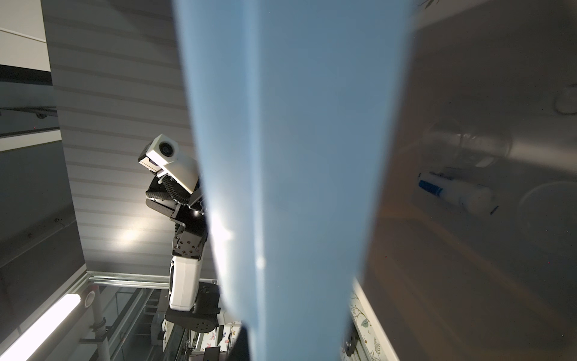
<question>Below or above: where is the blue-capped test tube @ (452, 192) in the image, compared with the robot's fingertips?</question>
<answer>above</answer>
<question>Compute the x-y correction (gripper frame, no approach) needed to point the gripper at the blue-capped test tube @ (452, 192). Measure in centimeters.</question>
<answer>22.4 cm to the right / 4.5 cm down</answer>
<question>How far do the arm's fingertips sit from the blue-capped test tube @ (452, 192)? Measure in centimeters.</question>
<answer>27.7 cm</answer>
